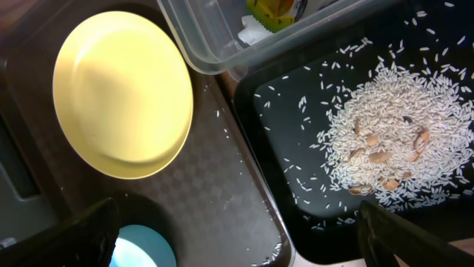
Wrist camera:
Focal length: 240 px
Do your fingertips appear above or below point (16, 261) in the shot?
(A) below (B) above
B
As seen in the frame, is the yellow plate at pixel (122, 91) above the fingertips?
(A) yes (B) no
A
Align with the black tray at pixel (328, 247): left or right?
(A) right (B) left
A
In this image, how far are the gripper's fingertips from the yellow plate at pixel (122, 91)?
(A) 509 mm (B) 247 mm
B
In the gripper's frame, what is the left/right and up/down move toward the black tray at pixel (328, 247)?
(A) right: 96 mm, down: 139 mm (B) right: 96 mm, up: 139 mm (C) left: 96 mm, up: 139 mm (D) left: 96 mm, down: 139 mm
A
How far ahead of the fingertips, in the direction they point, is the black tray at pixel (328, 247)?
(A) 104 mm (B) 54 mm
A
